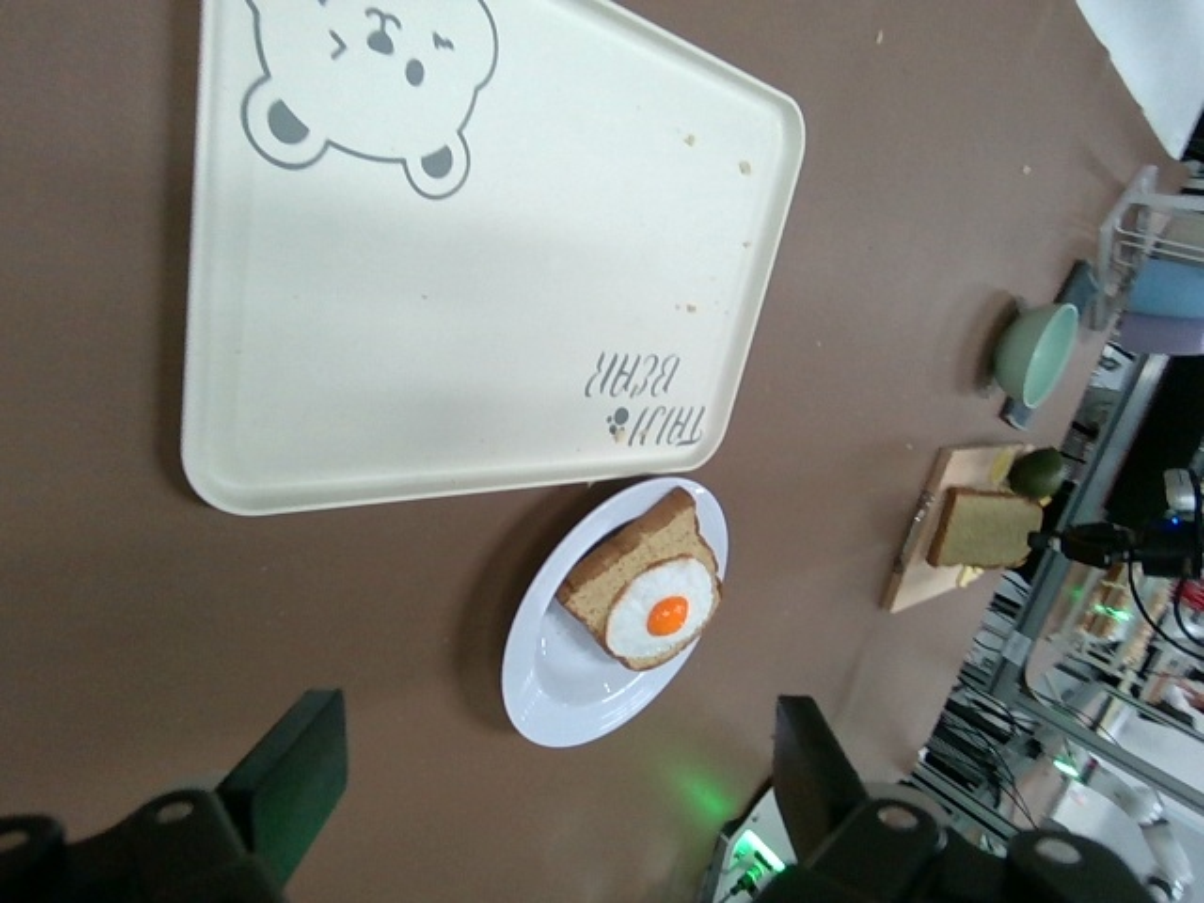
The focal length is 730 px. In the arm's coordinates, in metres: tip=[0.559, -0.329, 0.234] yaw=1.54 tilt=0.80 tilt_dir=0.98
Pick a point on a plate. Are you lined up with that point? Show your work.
Plate: at (563, 678)
Where the gripper would land if lowered straight down: (232, 421)
Offset right in the picture ≈ 0.165 m
Offset up in the picture ≈ -0.255 m
Picture right, in the arm's axes = (cos(yaw), sin(yaw)) = (cos(1.54), sin(1.54)) = (0.031, 1.000)
Picture up, in the arm's axes = (-sin(yaw), cos(yaw)) = (-1.000, 0.031)
Move = offset right × picture right + offset up × picture up = 0.165 × (0.031, 1.000) + (-0.255) × (-1.000, 0.031) = (0.260, 0.157) m
New position = tip + move = (0.559, -0.329) + (0.260, 0.157) = (0.819, -0.172) m
Distance to move = √(0.260² + 0.157²) = 0.304 m
Lined up (within 0.02 m)? 0.304 ≥ 0.02, so no
